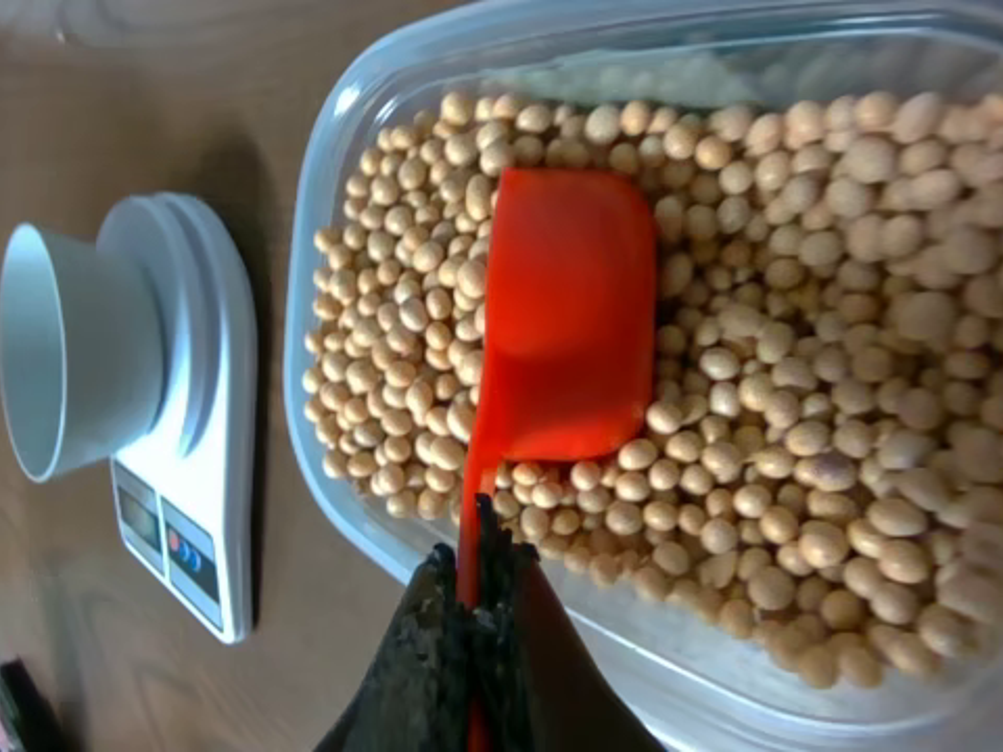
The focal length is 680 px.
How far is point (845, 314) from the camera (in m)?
0.113
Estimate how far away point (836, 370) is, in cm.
11.3
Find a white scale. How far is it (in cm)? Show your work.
Position in the image: (182, 471)
Opposite edges: (170, 194), (198, 617)
Apparent span = √((198 − 170)² + (617 − 194)²) = 424 px
Actual span ≈ 22.1 cm
Distance from the camera = focal length × actual span ÷ apparent span = 680 × 22.1 ÷ 424 = 35.4 cm
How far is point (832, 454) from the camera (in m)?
0.112
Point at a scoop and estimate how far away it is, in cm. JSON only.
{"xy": [569, 345], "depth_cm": 11.8}
